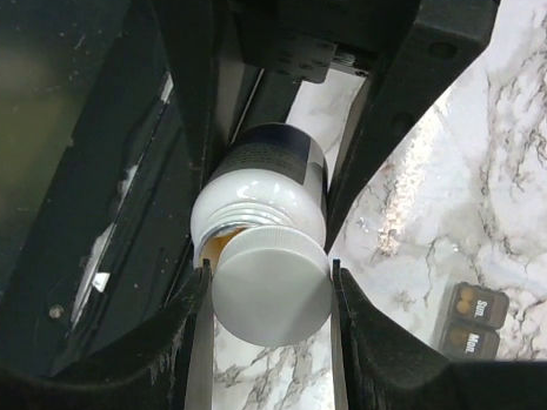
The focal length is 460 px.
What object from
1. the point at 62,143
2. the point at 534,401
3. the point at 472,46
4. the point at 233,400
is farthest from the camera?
the point at 62,143

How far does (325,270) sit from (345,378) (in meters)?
0.044

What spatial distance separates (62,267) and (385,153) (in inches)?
12.08

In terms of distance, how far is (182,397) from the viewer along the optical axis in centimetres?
8.6

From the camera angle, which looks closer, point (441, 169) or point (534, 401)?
point (534, 401)

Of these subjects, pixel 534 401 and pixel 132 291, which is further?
pixel 132 291

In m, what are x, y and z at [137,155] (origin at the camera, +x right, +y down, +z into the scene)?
(-0.111, -0.040, 0.384)

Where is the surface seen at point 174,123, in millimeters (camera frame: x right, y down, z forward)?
(-81, -66, 386)

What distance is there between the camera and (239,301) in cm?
14.3

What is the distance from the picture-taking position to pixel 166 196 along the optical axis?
38.1 cm

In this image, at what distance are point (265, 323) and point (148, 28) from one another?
12.89 inches

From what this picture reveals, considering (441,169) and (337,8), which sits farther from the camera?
(441,169)

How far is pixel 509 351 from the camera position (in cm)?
34.9

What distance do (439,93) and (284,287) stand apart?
2.99 inches

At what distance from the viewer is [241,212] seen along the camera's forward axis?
0.511 ft

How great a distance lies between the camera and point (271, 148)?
0.597 feet

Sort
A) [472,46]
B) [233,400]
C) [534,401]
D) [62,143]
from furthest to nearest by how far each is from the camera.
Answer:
[62,143] → [233,400] → [472,46] → [534,401]

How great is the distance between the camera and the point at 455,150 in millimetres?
370

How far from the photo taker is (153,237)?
0.379 metres

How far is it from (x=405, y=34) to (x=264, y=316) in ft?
0.304

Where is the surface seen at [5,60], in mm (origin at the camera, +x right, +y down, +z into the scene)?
(-226, -122, 401)

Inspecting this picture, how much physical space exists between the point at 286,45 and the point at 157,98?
231mm

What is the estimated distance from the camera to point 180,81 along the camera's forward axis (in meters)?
0.160
